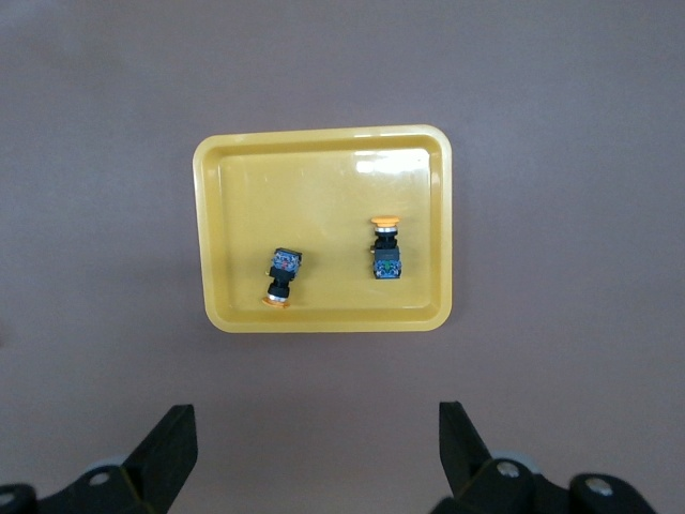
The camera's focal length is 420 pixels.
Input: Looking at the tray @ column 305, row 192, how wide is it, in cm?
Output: 33.0
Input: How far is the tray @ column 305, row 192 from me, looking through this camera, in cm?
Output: 55.8
